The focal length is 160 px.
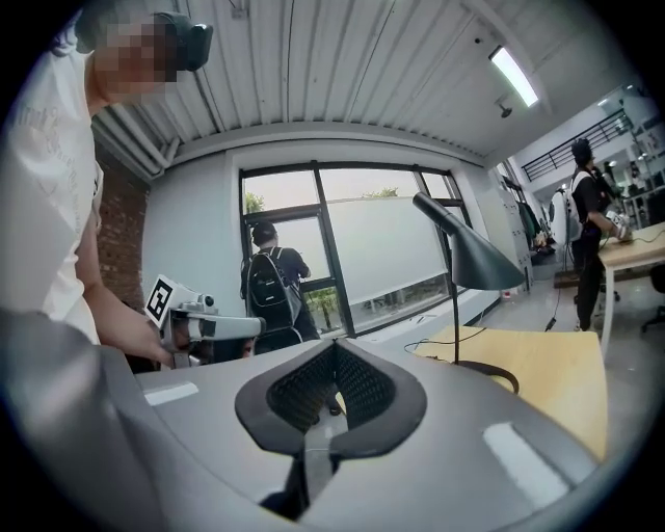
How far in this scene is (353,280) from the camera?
179.5cm

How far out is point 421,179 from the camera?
7.178ft

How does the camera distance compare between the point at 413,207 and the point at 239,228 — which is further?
the point at 413,207

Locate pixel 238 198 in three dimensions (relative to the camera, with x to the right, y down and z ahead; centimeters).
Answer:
(-106.5, -69.8, 151.0)

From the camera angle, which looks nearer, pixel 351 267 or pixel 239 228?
pixel 239 228

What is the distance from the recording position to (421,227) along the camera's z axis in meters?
2.127

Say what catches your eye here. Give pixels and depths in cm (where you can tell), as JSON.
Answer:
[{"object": "backpack", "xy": [272, 291]}, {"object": "desk lamp", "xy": [474, 256], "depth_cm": 24.9}]

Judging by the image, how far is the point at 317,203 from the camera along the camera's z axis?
5.855 ft

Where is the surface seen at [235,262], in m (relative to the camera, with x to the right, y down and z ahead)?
(-0.897, 0.003, 1.278)

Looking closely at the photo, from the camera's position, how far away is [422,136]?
1879mm

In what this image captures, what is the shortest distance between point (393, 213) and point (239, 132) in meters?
2.156

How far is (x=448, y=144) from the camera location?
2037 millimetres

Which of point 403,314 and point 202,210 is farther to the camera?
point 403,314

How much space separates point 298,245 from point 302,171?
1004mm

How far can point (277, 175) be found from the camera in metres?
1.782

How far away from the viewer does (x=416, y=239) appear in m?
2.070

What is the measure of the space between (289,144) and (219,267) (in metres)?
1.502

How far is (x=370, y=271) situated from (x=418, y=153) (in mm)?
1958
